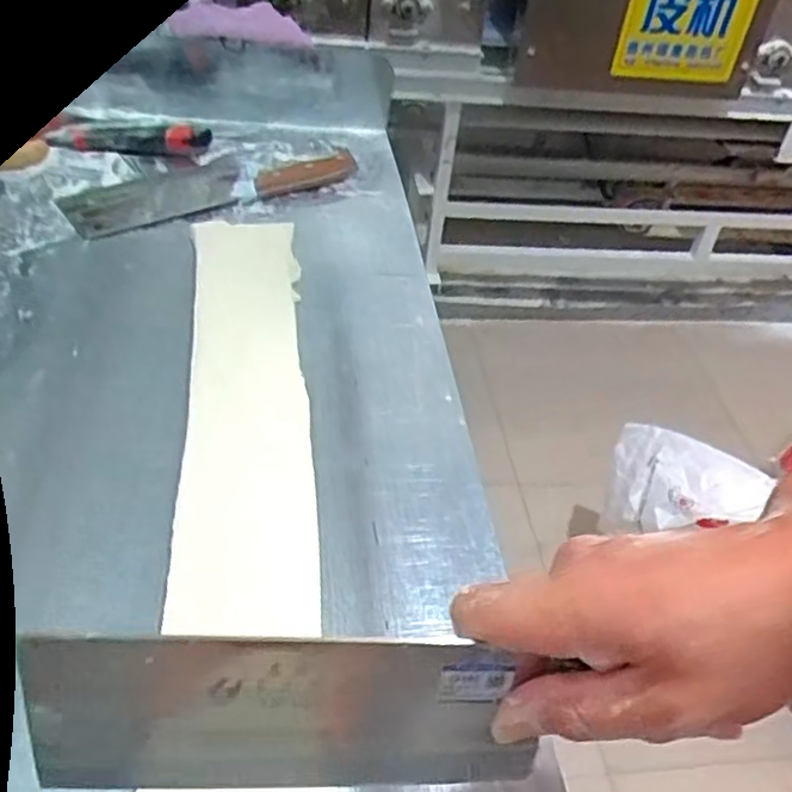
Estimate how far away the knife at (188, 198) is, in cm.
74.1
